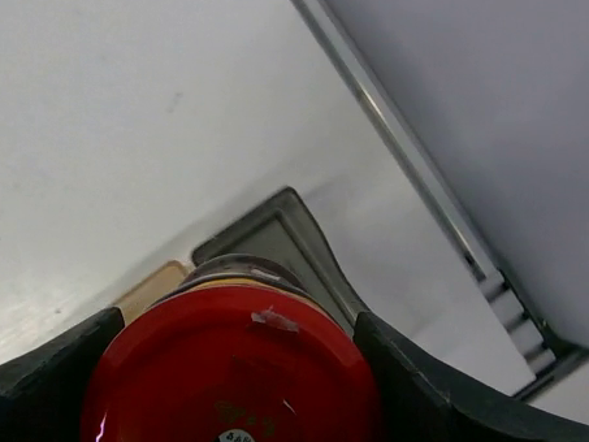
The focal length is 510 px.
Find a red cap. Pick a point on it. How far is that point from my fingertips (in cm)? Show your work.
Where the fingertips would meet: at (238, 322), depth ≈ 14.9 cm
Red cap: at (233, 414), depth ≈ 10.6 cm
Ahead = object depth - fingertip depth = 10.6 - 14.9 = -4.3 cm
Right of the fingertips ≈ 0.1 cm
Down from the fingertips ≈ 1.4 cm
Straight-line distance = sqrt(ahead^2 + right^2 + down^2) = sqrt((-4.3)^2 + 0.1^2 + 1.4^2) = 4.5 cm
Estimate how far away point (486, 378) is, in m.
0.395
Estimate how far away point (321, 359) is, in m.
0.106
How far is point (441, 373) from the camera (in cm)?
9.7
